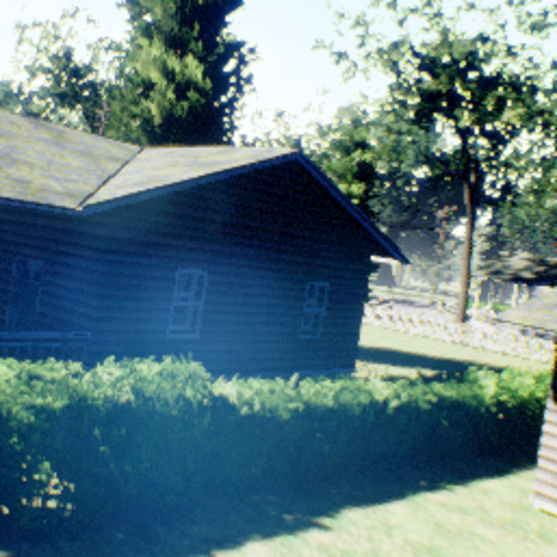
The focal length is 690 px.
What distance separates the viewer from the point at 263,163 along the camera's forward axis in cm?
1609

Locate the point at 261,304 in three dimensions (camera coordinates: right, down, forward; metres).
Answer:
(-0.60, 0.62, 17.66)

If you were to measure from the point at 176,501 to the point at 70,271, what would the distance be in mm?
5629

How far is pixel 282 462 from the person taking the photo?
1255cm

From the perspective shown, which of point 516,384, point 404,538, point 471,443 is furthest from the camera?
point 516,384

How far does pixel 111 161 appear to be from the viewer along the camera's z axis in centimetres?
1663

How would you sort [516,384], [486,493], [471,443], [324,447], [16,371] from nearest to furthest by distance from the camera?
[16,371] < [324,447] < [486,493] < [471,443] < [516,384]

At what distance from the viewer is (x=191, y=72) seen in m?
29.1

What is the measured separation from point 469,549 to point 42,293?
9384 millimetres

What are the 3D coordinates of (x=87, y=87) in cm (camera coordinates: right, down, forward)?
(-1649, -1629, 5633)

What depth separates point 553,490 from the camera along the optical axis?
14.7 m

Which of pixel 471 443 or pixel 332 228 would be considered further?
pixel 332 228

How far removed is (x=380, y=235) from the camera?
67.8ft

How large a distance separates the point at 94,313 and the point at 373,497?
6.32m

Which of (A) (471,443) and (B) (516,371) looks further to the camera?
(B) (516,371)

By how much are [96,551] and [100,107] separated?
185ft

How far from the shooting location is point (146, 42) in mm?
28767

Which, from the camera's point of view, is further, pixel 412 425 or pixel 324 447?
pixel 412 425

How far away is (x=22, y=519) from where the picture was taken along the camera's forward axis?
8661 millimetres

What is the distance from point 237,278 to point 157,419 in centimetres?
696

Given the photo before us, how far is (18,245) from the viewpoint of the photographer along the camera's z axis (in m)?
15.2

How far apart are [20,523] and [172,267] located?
23.7 ft

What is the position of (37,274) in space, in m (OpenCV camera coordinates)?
(-11.60, -0.22, 31.52)
